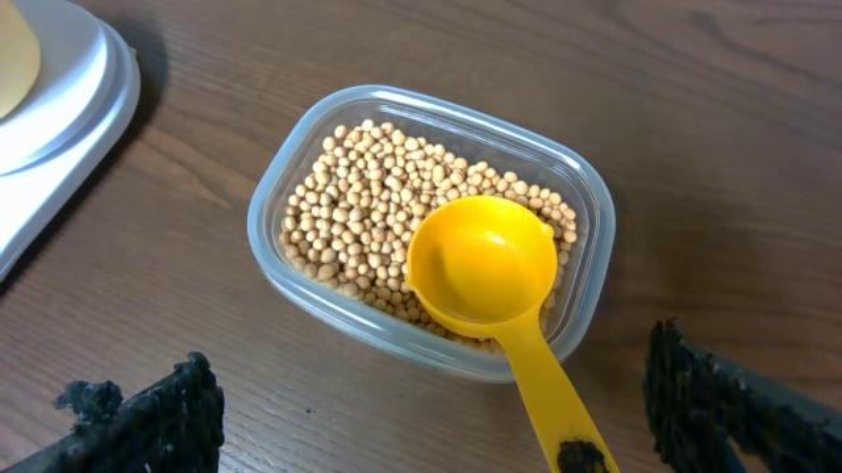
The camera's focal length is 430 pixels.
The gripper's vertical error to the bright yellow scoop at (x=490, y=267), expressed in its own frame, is 3 centimetres down.
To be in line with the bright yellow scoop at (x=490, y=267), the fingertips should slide 4 centimetres to the right.
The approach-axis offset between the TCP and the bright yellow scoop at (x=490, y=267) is 12 centimetres.
